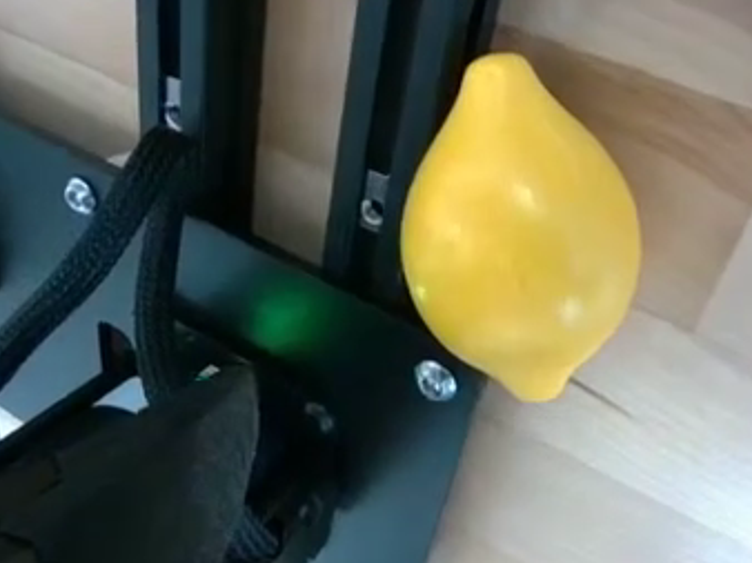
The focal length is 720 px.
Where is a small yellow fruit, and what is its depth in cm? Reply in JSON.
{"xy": [519, 212], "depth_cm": 12.4}
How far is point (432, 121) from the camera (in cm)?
13.9
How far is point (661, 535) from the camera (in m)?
0.184
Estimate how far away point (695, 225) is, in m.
0.145
